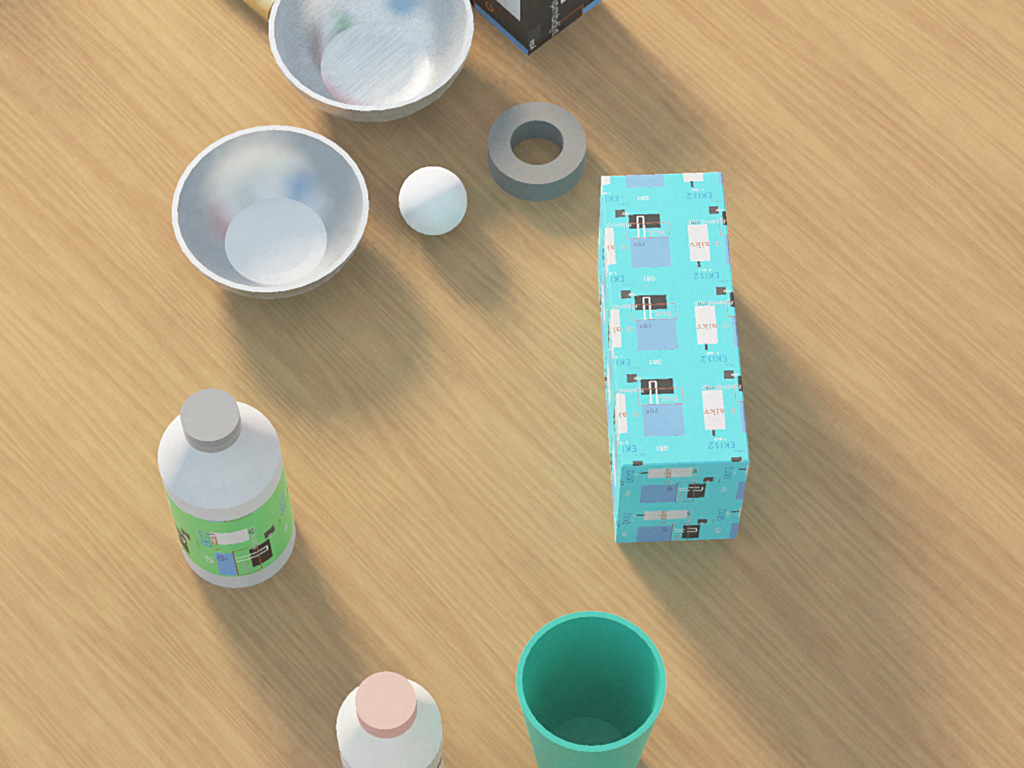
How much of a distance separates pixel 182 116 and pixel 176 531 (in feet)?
0.911

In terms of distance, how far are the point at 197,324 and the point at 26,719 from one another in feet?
0.835

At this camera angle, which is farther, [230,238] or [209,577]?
[230,238]

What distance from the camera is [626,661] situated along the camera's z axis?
128.2 cm

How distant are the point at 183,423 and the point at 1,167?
32.0cm

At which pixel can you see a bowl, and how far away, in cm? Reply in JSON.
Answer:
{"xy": [270, 211], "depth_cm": 149.9}

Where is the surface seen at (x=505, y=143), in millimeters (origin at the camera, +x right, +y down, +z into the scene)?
(-4, -143, 1504)

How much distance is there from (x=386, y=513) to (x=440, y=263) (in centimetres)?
16.4

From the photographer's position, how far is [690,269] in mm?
1372

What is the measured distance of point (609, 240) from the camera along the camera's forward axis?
4.530ft

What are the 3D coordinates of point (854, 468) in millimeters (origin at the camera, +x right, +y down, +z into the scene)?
(192, 47, 1422)

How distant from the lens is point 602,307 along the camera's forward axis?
1.445 metres

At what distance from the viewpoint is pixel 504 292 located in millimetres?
1477

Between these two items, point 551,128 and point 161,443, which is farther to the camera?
point 551,128

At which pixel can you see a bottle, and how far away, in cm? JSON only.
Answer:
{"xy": [390, 725], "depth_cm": 123.1}

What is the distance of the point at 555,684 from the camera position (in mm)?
1305

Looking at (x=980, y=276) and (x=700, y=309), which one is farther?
(x=980, y=276)

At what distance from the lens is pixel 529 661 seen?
1.254m

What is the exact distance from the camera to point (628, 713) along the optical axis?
4.327 feet
